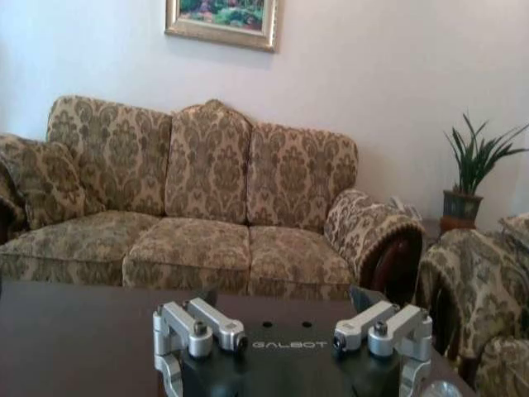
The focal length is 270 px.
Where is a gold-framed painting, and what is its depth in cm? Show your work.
Pixel: (237, 22)
Opposite edges: (166, 22), (276, 26)
Span in the image = sqrt((276 - 166)**2 + (26 - 22)**2) = 110 px
Actual span ~ 77.7 cm
Distance = focal length * actual span / span in the image = 270 * 77.7 / 110 = 190.7 cm
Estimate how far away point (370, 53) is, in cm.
203.8
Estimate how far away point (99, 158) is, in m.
1.657
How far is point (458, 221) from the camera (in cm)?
199.7
